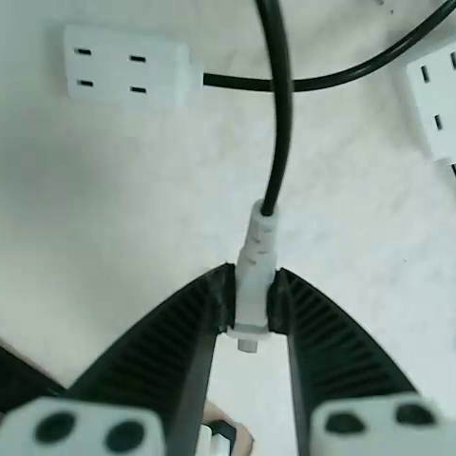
From the image, the width of the white socket block is estimated at 31 millimetres.
Measured end to end, the white socket block is approximately 59 millimetres.
The white socket block sits 189 millimetres from the camera.
